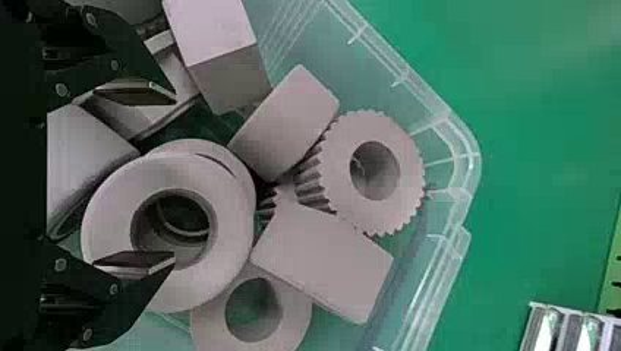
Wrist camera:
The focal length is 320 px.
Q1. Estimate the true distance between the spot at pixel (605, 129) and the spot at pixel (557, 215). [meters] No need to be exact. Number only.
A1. 0.26

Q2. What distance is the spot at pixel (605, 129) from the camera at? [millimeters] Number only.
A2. 621

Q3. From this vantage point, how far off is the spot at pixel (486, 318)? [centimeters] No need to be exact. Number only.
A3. 43

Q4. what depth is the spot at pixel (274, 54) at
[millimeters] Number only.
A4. 295

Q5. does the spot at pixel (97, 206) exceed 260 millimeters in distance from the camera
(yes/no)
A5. no

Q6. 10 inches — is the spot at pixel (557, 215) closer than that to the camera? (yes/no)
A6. no

